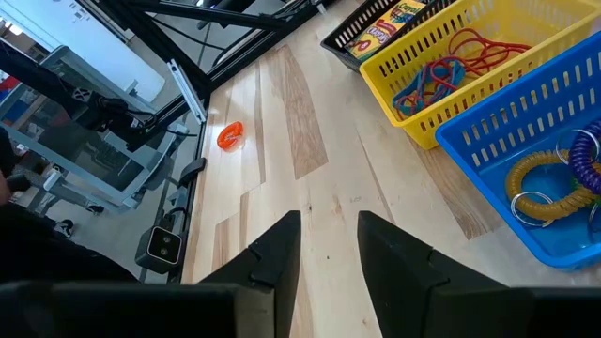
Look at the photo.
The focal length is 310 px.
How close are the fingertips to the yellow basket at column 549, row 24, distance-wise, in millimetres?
271 millimetres
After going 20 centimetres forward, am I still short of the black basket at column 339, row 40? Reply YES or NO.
YES
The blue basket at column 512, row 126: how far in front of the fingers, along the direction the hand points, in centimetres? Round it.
12 centimetres
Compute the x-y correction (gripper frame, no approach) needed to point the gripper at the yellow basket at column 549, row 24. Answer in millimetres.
190 millimetres to the right, 80 millimetres up
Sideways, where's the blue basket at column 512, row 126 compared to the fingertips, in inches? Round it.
6 inches to the right
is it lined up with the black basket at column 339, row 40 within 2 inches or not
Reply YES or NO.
NO
